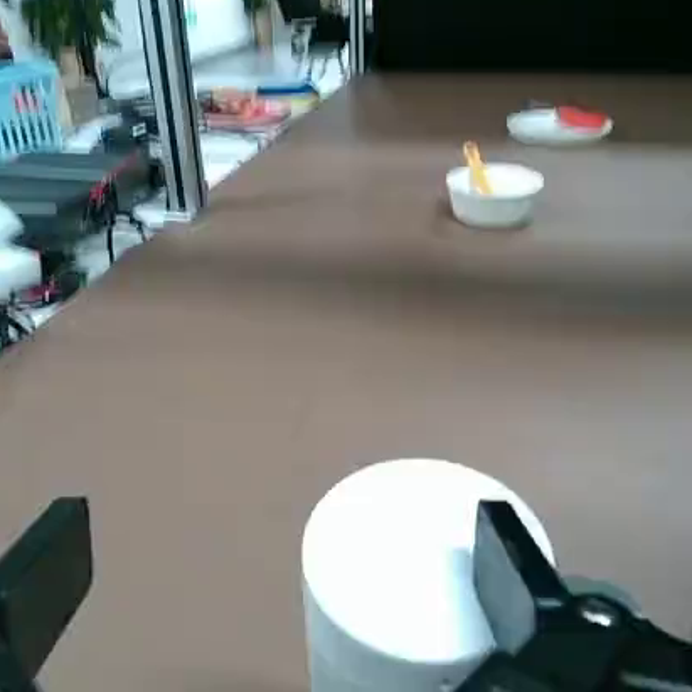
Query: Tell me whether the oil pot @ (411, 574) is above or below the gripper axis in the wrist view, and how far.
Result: Down by 1.1 centimetres.
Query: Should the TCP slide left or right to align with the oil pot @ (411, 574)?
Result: Right.
